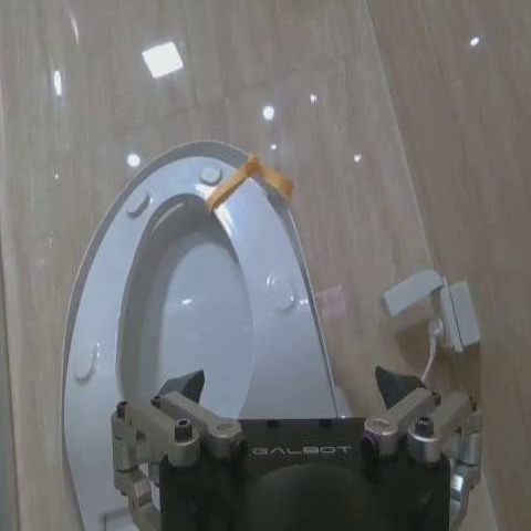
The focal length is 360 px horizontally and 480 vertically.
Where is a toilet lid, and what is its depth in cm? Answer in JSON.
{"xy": [184, 288], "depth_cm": 59.8}
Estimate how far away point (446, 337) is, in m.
0.69
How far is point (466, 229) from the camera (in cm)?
62.2
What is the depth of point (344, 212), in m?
0.83
